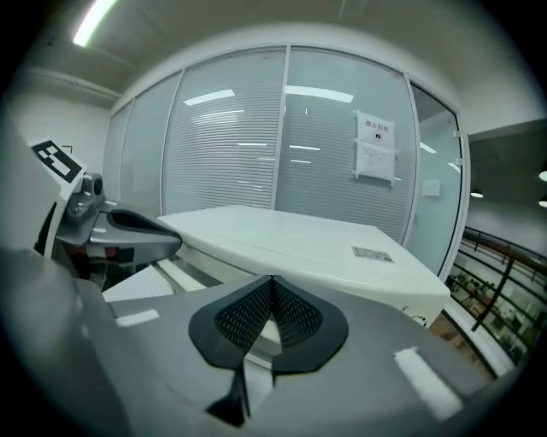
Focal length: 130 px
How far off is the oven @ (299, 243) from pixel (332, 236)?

6.1 centimeters

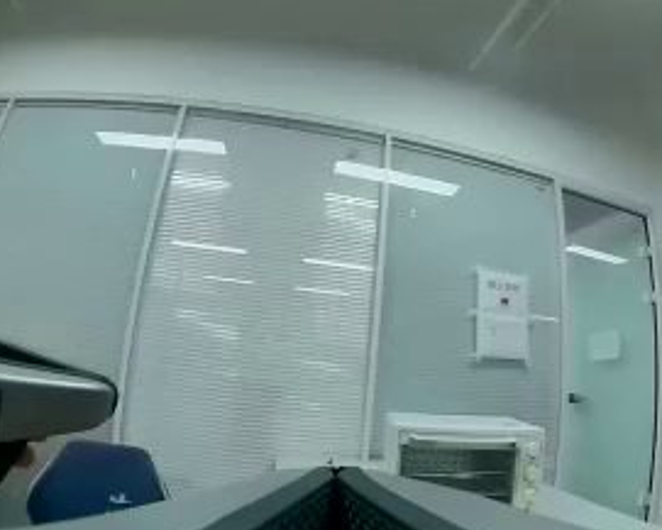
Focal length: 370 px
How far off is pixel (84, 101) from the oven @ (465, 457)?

240.7 centimeters

